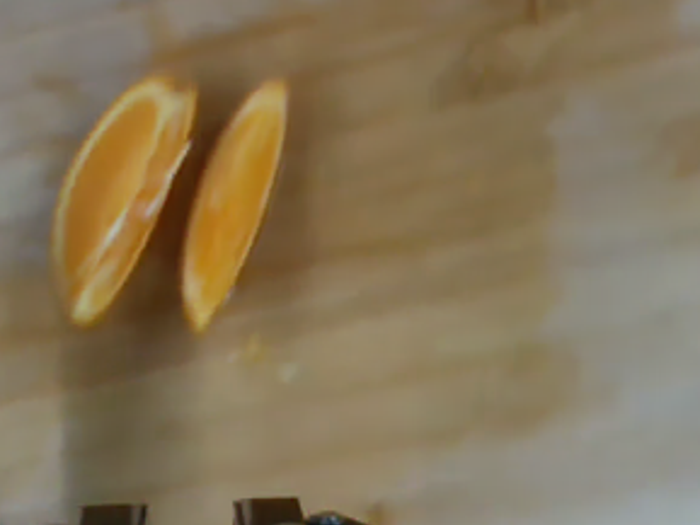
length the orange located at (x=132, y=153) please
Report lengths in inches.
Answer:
3.0 inches
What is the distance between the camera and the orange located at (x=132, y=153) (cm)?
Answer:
33.9 centimetres
